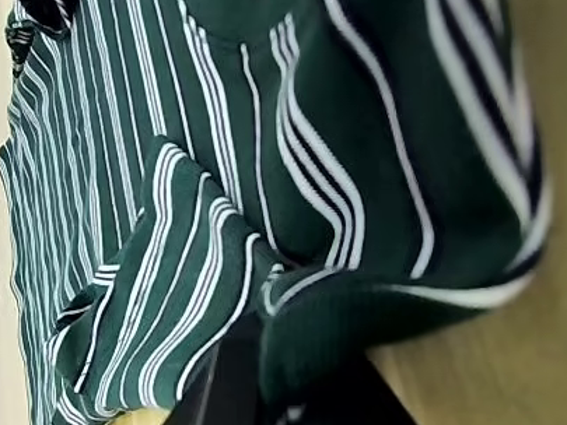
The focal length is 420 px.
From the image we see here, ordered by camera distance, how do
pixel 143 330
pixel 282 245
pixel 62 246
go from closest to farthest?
pixel 282 245
pixel 143 330
pixel 62 246

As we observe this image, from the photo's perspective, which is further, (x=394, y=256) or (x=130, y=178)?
(x=130, y=178)

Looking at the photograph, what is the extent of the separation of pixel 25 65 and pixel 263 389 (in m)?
0.33

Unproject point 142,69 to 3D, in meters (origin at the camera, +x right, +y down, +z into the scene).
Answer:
(-0.057, -0.057, 0.182)

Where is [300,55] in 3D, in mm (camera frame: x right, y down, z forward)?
(4, -34, 101)

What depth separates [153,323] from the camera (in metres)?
0.15

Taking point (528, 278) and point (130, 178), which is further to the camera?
point (130, 178)

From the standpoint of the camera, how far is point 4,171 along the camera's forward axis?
0.38m

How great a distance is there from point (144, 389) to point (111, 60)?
5.87 inches

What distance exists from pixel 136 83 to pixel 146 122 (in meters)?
0.02

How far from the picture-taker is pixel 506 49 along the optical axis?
0.246 ft

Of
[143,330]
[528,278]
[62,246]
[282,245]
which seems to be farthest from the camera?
[62,246]

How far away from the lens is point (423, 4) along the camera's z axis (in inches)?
3.30

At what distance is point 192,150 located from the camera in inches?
5.78

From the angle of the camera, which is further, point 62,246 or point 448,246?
point 62,246

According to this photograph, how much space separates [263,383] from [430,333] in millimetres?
35

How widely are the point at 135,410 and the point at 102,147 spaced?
12.8cm

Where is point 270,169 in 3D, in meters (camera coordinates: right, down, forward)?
(-0.003, -0.011, 0.112)

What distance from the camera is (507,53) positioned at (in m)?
0.07

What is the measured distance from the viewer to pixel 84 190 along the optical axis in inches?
9.32

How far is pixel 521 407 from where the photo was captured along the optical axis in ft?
0.23

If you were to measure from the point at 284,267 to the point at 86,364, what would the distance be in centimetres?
14.9

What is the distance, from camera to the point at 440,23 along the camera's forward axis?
0.08 meters
